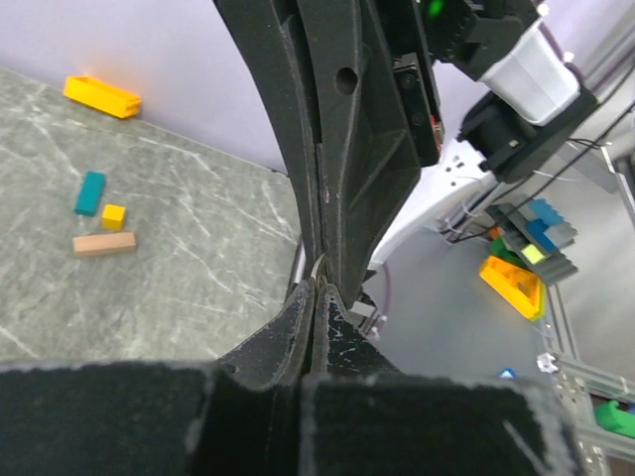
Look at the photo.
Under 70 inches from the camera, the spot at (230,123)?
yes
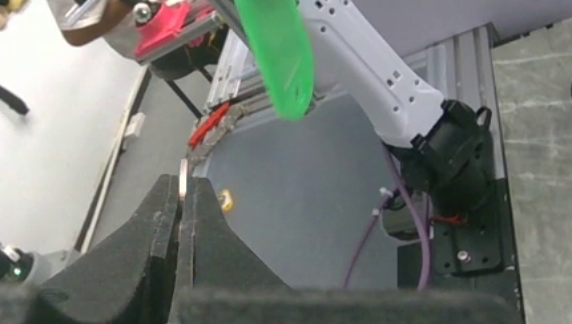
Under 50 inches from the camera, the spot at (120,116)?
no
